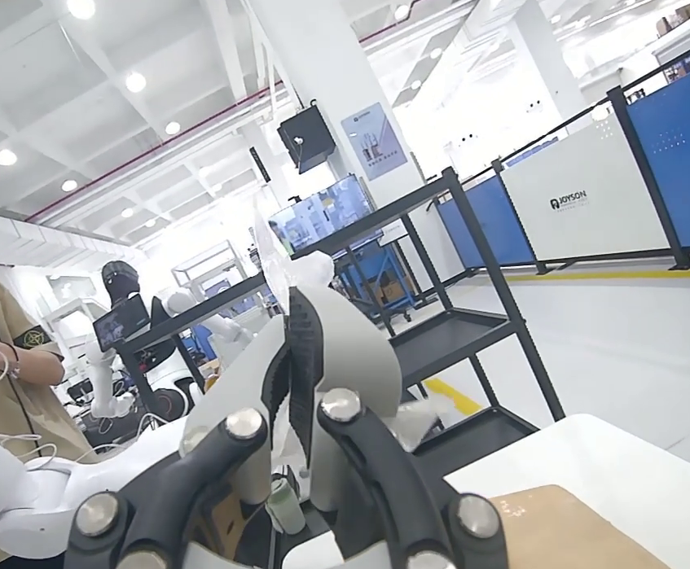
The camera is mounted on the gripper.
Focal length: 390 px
viewer distance to the point at column 538, row 254 (cm) = 387
relative depth the point at column 628, row 339 wrt the point at column 293, row 320 (cm) = 192
the point at column 429, row 539 depth value (cm) = 6
the point at column 651, row 144 vs the point at column 294, row 138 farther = point at column 294, row 138
